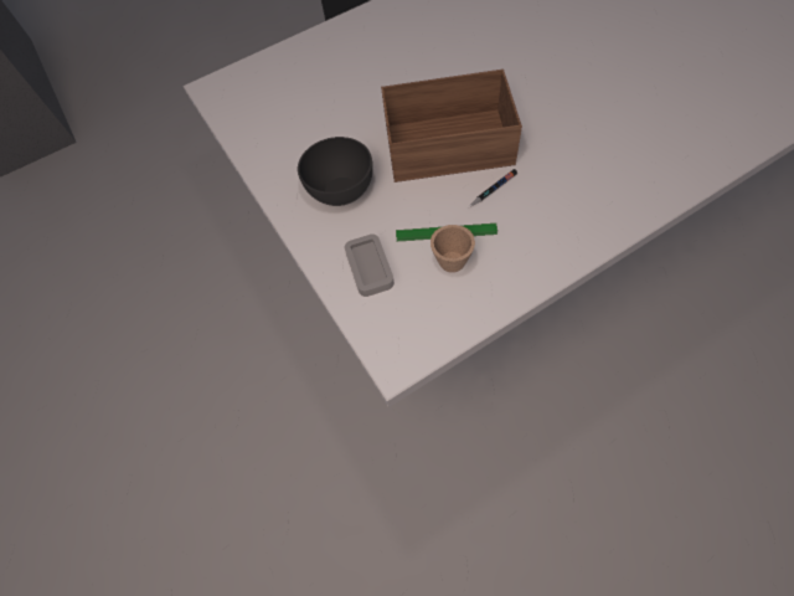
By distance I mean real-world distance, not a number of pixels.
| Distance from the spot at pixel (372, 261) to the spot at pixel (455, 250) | 12.3 centimetres |
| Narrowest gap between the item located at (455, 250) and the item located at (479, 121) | 13.4 centimetres |
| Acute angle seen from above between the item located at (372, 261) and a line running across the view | 72 deg |
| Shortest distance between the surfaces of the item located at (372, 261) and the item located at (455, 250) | 6.5 centimetres |
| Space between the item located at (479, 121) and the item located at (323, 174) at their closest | 2.8 centimetres |
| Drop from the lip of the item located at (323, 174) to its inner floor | 5.9 centimetres |
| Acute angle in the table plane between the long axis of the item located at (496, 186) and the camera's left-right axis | 40 deg |
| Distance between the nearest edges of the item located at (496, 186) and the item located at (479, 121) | 1.3 centimetres |
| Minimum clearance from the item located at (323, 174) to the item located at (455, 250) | 13.6 centimetres |
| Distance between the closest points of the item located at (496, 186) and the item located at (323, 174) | 15.5 centimetres |
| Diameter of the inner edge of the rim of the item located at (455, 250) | 5.2 centimetres |
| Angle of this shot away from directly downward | 29 deg |
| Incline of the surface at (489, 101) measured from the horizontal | 90 deg |
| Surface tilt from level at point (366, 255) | 0 deg |
